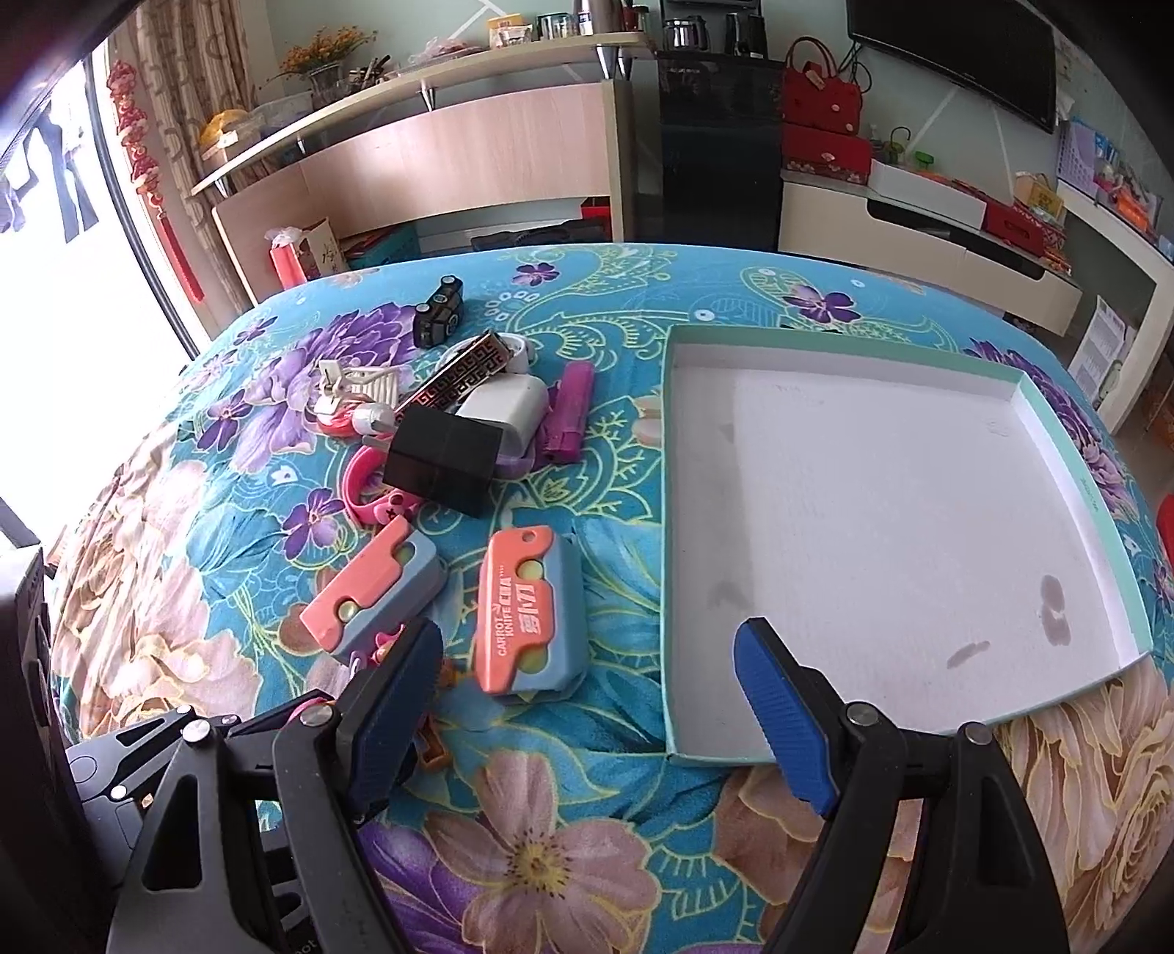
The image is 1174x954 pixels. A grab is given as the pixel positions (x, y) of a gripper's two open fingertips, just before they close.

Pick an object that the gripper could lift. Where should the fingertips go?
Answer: [[458, 622], [613, 609]]

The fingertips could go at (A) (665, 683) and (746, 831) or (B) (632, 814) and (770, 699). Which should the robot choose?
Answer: B

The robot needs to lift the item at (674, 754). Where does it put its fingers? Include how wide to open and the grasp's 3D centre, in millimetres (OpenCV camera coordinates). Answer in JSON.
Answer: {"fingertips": [[624, 759], [707, 701]], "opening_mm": 36, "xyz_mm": [29, 79, 142]}

